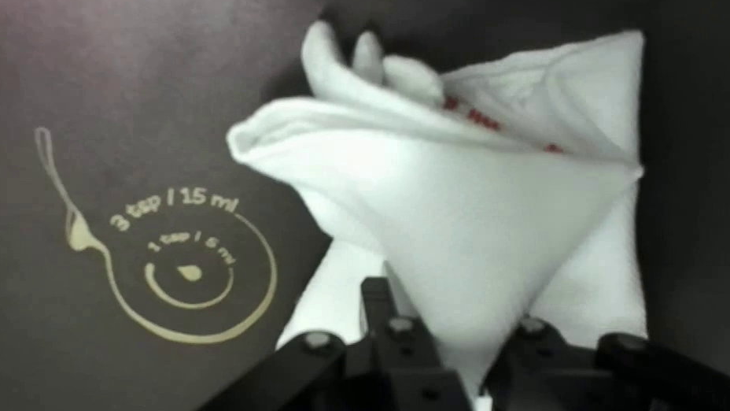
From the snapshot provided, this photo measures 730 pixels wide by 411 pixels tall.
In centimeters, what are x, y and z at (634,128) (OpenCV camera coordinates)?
(6.8, -1.9, 15.3)

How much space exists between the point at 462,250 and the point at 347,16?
0.07 meters

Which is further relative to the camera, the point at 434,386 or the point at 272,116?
the point at 272,116

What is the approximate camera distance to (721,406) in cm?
10.5

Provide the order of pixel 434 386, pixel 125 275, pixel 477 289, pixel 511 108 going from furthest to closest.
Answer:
pixel 125 275 → pixel 511 108 → pixel 477 289 → pixel 434 386

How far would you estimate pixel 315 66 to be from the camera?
6.12 inches

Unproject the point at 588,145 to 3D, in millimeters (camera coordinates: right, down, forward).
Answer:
(57, -15, 154)

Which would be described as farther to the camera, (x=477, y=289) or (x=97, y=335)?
(x=97, y=335)

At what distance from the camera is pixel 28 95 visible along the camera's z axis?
16.2 centimetres

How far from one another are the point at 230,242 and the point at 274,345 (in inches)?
1.71

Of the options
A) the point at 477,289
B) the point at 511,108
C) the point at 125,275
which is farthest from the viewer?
the point at 125,275

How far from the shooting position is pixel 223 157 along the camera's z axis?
17.4cm

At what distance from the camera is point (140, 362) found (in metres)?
0.20

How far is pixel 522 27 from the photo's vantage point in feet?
0.53

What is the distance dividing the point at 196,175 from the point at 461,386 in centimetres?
11.1

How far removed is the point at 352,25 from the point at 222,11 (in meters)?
0.04

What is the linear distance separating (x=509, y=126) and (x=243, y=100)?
7.5 centimetres

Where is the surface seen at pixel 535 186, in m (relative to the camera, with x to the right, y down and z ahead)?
(0.041, -0.004, 0.143)

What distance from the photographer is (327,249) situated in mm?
186

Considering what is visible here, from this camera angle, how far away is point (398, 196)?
14.4 cm

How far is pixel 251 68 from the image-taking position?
163mm

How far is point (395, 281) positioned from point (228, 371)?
0.09 meters

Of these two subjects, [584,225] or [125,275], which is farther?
[125,275]
